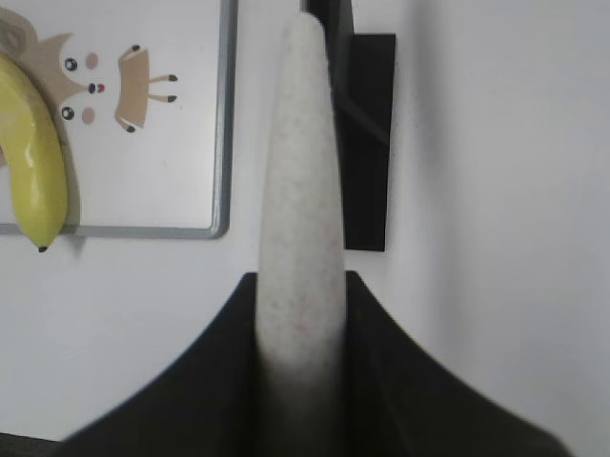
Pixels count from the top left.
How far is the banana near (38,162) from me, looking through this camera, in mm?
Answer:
About 334 mm from the camera.
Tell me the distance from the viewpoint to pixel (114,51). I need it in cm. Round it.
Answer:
36 cm, roughly.
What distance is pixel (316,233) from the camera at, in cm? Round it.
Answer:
Somewhere near 9 cm.
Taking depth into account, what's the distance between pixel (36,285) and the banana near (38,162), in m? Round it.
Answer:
approx 0.10 m
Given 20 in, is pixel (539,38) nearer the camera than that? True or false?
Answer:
true
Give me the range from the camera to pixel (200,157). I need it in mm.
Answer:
The camera is 346 mm from pixel (200,157).
